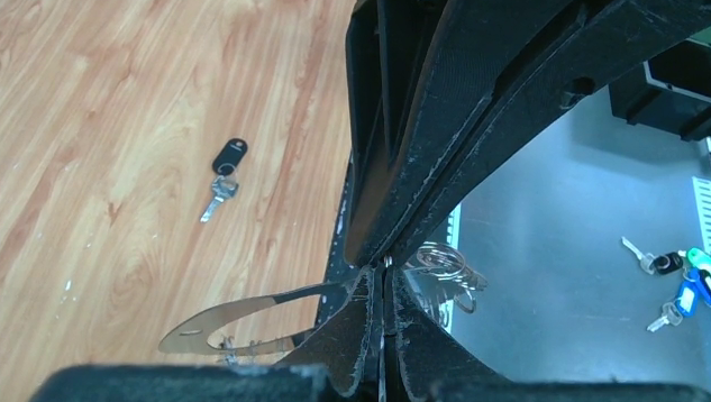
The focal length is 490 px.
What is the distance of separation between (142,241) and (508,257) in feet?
1.21

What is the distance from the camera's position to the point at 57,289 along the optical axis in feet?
1.37

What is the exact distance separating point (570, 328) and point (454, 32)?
1.580 feet

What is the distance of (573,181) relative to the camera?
23.25 inches

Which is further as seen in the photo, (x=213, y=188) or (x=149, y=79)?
(x=149, y=79)

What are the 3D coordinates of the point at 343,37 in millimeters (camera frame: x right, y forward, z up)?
(-15, 620, 205)

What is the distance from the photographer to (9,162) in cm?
46.0

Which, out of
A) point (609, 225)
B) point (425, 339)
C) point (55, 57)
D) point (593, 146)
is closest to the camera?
point (425, 339)

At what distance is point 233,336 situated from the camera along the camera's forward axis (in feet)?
1.41

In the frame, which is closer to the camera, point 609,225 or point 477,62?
point 477,62

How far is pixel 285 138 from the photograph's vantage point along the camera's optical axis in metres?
0.53

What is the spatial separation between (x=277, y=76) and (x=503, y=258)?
0.33 meters

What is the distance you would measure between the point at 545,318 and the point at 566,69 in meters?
0.45

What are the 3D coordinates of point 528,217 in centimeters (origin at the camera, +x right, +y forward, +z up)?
(20.1, 55.1, -1.9)

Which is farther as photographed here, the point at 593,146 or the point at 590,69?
the point at 593,146

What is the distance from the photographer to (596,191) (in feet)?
1.94

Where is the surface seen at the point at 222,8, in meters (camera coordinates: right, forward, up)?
(-0.158, 0.601, 0.231)

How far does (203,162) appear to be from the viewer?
0.50m

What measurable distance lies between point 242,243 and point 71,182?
164mm

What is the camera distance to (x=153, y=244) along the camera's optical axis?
0.45m

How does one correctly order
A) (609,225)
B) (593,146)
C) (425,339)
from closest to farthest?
(425,339)
(609,225)
(593,146)

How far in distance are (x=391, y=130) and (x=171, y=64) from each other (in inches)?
18.85

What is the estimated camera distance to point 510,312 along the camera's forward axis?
0.49m
